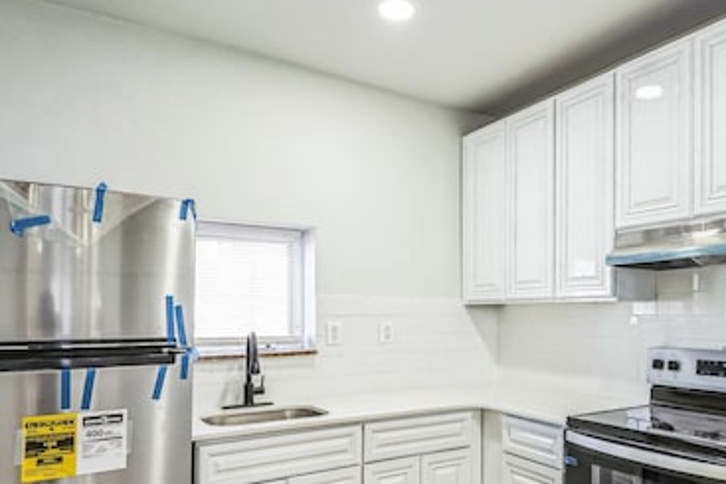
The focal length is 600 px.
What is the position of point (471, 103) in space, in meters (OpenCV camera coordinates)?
(0.66, -0.81, 3.63)

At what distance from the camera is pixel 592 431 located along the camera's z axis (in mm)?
2184

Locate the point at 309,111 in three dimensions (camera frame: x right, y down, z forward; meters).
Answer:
(-0.26, -0.66, 3.23)

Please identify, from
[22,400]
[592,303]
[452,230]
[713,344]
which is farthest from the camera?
[452,230]

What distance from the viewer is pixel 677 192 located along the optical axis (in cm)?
226

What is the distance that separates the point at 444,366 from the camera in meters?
3.45

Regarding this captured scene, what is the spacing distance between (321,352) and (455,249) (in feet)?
3.49

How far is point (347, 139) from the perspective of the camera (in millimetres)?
3334

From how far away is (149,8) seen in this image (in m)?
2.73

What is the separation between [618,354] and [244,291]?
1.89 m

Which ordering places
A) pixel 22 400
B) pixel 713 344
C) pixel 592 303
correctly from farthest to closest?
pixel 592 303
pixel 713 344
pixel 22 400

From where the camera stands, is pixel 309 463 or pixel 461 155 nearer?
pixel 309 463

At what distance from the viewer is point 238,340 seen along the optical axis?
3.02 m

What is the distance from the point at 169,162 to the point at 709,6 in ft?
7.88

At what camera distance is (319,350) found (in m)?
3.12

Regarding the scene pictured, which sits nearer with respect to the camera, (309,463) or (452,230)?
(309,463)

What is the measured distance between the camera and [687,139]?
223 centimetres

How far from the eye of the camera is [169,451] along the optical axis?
2.08 meters

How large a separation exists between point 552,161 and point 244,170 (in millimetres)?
1505

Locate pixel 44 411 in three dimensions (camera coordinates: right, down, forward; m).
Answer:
(-0.95, 0.52, 1.91)

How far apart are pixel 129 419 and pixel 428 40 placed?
2012mm

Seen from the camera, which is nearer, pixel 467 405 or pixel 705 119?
pixel 705 119

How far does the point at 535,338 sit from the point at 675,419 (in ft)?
3.87
